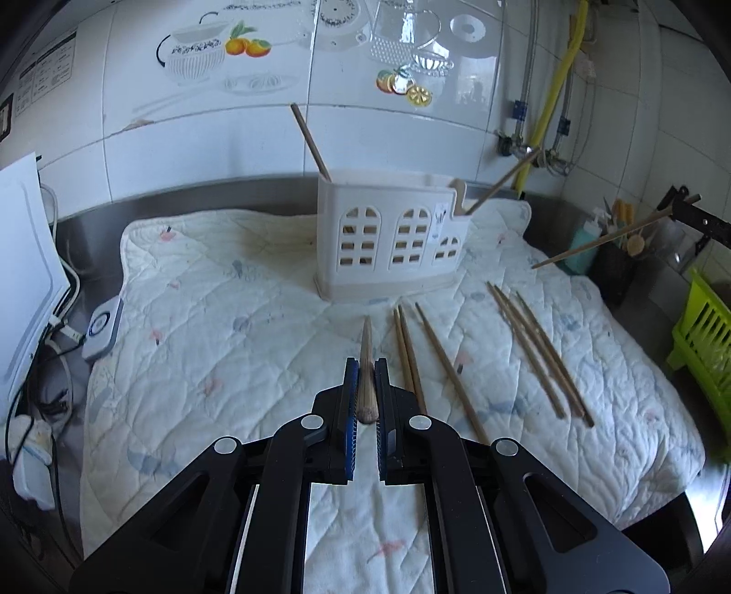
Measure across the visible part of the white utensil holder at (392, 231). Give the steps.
True size ≈ 15.9 cm
Opposite edges: (391, 296), (395, 172)
Size in pixels = √((395 - 391)² + (296 - 172)²) = 124 px
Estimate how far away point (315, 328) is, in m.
0.299
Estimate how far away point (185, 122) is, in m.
0.281
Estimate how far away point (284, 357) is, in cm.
26.1
